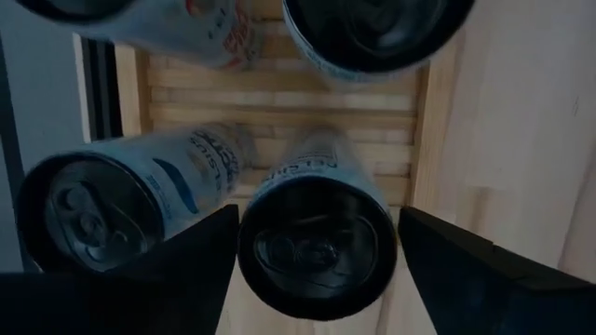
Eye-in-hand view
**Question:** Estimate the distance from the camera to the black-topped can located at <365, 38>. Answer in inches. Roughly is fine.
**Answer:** 3

